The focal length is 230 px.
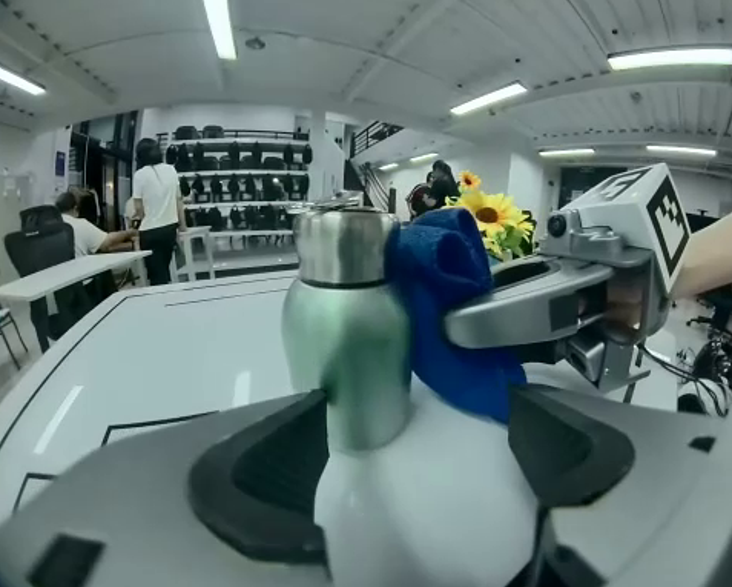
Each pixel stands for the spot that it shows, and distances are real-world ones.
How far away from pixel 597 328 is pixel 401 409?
14.8cm

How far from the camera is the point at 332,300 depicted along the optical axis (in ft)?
0.35

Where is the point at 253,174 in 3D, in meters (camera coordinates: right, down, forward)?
(-1.547, -1.529, 2.795)

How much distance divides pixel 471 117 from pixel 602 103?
2088mm

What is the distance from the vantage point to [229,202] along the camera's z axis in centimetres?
282.4

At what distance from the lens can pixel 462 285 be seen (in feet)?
0.38

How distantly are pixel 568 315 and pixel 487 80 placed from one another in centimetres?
365.5

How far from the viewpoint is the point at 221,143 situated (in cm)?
250.5

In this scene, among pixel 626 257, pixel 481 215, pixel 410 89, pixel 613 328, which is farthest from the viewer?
pixel 410 89

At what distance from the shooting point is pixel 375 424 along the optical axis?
0.13 metres

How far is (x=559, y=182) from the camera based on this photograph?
3886 mm

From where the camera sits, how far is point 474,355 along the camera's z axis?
4.98 inches

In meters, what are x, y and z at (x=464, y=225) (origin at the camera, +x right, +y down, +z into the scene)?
(0.053, -0.038, 0.115)

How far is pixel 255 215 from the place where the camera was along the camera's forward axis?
3.04 meters

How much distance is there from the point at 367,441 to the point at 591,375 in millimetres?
159

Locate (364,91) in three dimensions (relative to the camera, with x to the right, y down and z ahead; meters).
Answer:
(-0.170, -3.116, 2.864)

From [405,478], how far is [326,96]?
4.46 metres

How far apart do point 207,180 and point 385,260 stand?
140.54 inches

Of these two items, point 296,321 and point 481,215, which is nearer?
point 296,321

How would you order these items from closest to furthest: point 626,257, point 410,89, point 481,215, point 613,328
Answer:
point 626,257, point 613,328, point 481,215, point 410,89

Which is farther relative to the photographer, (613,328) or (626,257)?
(613,328)

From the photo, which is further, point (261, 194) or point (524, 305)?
point (261, 194)

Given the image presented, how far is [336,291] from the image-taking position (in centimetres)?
10.8
